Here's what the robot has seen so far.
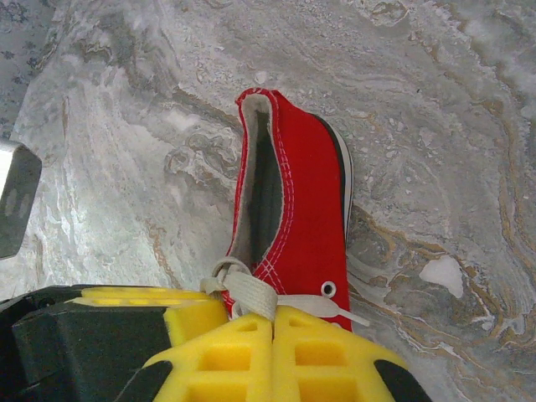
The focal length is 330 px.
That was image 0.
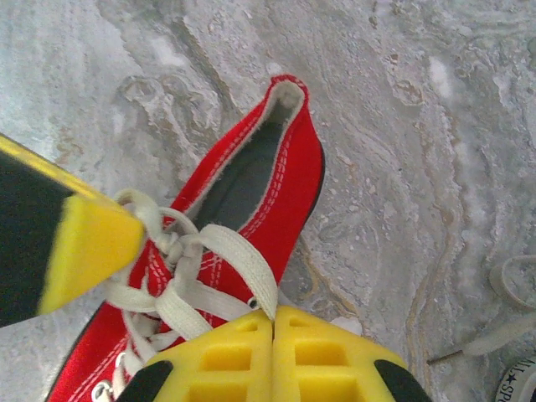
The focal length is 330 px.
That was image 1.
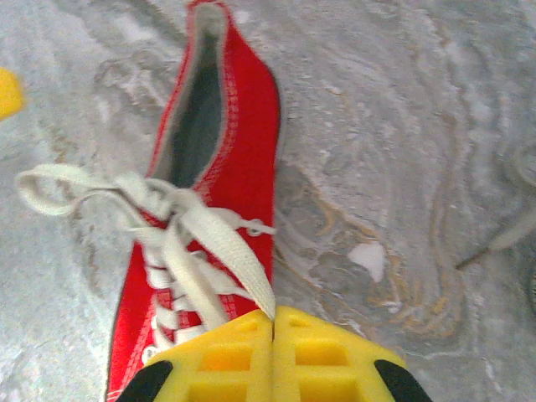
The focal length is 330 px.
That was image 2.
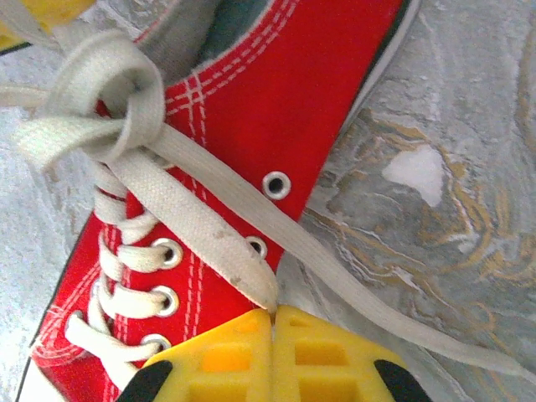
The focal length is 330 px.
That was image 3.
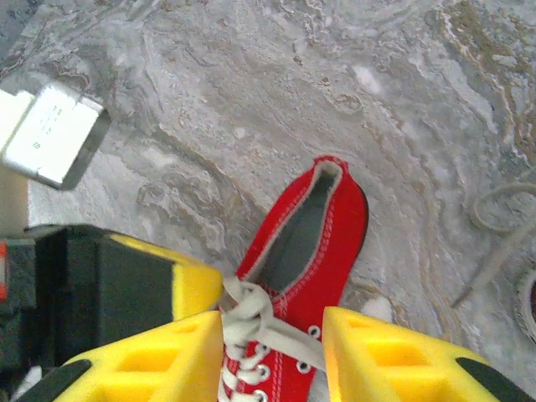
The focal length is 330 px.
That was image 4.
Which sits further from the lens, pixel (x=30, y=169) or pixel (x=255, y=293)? Pixel (x=255, y=293).
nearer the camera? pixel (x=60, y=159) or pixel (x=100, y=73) Pixel (x=60, y=159).
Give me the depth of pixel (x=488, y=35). 24.6 cm.
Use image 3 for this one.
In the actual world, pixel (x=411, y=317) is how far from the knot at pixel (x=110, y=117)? 11.2 cm.
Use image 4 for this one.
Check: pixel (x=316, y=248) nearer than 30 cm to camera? Yes.
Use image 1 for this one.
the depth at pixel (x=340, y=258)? 19.1 cm.
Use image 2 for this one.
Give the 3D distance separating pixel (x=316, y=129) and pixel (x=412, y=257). 9.2 cm.
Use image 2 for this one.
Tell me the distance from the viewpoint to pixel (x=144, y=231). 12.2 cm.
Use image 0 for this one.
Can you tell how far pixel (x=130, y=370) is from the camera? 10.9 cm.
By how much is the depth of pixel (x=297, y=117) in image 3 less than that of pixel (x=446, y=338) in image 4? 11.1 cm.
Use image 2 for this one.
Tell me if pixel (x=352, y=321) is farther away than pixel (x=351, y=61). No.
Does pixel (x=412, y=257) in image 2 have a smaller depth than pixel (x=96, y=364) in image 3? No.
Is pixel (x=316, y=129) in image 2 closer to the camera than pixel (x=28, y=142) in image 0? Yes.
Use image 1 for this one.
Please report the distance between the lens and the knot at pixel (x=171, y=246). 12.4 cm.
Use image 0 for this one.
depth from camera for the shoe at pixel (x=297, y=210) 15.8 cm.
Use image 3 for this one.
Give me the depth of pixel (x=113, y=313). 10.0 cm.
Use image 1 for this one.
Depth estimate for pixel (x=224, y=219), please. 15.1 cm.
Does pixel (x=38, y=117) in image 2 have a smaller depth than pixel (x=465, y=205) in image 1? No.
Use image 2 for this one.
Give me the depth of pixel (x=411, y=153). 18.7 cm.
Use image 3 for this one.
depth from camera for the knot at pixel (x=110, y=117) 7.5 cm.
